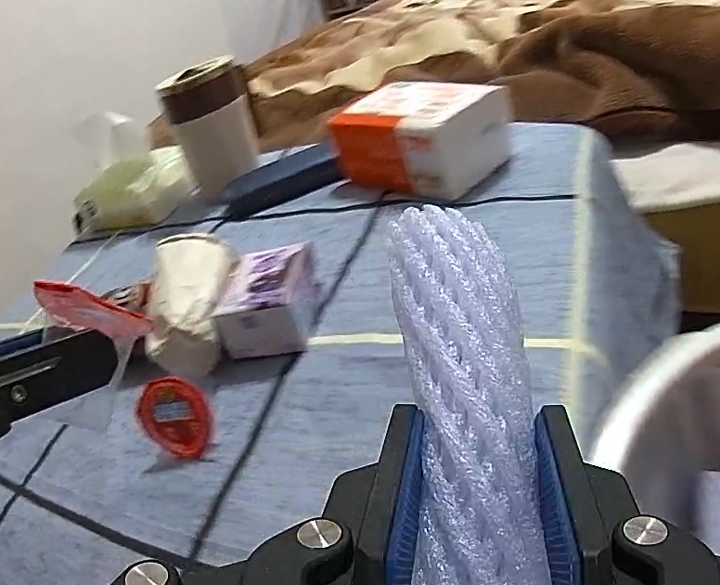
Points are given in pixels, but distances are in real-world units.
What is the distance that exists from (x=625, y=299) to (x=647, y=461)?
0.169m

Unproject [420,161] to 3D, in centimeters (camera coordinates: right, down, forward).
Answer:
(4.5, -10.0, 42.9)

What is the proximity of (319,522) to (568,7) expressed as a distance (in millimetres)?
1135

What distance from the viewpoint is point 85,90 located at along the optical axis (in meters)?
1.519

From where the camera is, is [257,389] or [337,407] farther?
[257,389]

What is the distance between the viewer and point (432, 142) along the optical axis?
407 millimetres

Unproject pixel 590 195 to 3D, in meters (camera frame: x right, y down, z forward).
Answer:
(0.168, -0.072, 0.393)

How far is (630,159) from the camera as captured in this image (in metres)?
0.629

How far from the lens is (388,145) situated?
0.445 meters

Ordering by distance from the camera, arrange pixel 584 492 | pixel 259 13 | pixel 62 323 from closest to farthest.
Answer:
pixel 584 492 < pixel 62 323 < pixel 259 13

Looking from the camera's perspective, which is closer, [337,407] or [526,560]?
[526,560]

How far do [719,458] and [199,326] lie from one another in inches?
11.91

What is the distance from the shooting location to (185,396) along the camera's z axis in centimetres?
28.8

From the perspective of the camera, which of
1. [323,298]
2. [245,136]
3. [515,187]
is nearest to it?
[323,298]

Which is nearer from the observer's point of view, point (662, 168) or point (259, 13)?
point (662, 168)

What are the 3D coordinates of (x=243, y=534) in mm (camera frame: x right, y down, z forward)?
(-58, 111, 246)

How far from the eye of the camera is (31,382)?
145 mm

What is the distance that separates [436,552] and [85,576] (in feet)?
0.790

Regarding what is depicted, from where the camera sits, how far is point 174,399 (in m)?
0.290

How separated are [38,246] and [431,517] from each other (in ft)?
5.405

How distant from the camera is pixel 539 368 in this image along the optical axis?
27.1cm

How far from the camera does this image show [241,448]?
0.955ft

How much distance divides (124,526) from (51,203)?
1.477 metres
